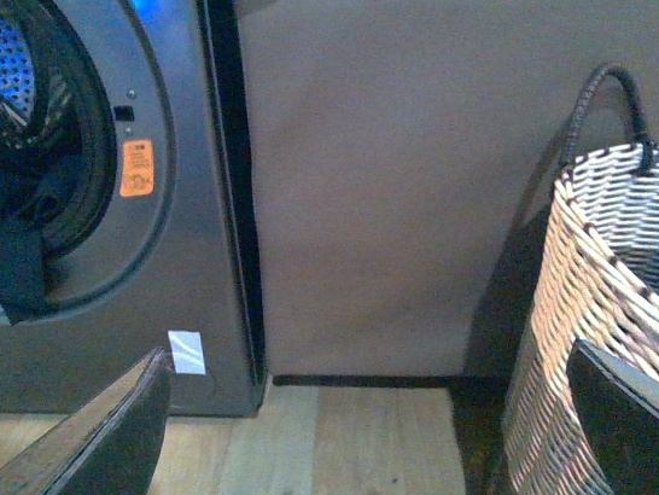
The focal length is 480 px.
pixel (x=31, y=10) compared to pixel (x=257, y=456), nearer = pixel (x=31, y=10)
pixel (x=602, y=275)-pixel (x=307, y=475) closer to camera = pixel (x=602, y=275)
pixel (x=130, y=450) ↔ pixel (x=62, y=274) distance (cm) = 52.2
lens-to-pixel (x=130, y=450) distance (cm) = 8.1
